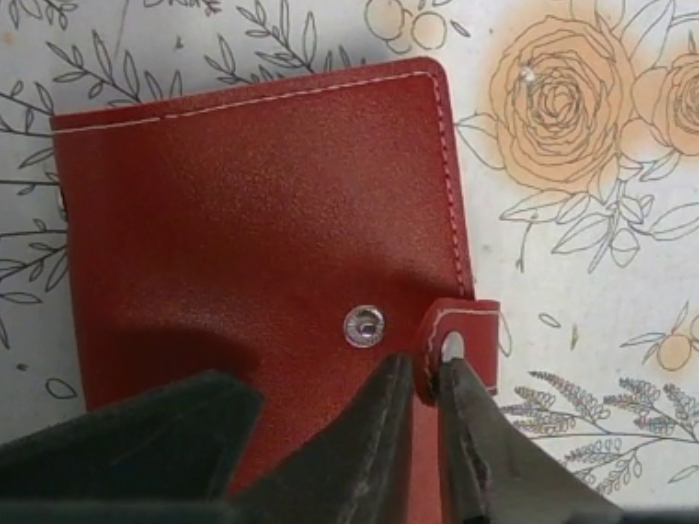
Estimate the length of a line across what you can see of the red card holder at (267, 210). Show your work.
Actual size ~ 7.9 cm
Opposite edges: (80, 357), (473, 295)
Apparent size = sqrt((473 - 80)**2 + (357 - 295)**2) = 398 px
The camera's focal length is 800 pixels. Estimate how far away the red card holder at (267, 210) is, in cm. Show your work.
Distance = focal length * actual size / apparent size = 800 * 7.9 / 398 = 15.9 cm
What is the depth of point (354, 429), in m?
0.105
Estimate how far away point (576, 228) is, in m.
0.199
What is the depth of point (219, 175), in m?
0.147
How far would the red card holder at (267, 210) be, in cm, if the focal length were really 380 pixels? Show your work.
Distance = focal length * actual size / apparent size = 380 * 7.9 / 398 = 7.5 cm
